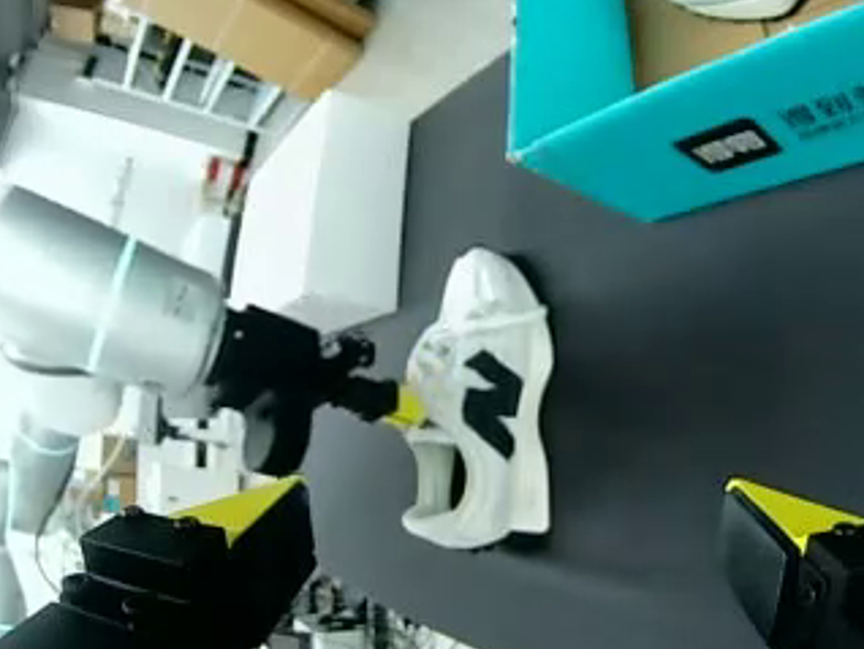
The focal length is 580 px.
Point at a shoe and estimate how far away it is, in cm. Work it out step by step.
Pixel: (482, 359)
Edge pixels: (474, 548), (484, 252)
Size in the image = sqrt((484 - 474)^2 + (548 - 252)^2) = 296 px
Real size ≈ 27.5 cm
Depth = focal length * real size / size in the image = 580 * 27.5 / 296 = 53.9 cm
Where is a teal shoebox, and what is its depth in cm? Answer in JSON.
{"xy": [802, 101], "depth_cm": 28.4}
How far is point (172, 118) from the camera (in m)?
4.285
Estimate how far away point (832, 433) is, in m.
0.328
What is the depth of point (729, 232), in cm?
41.9
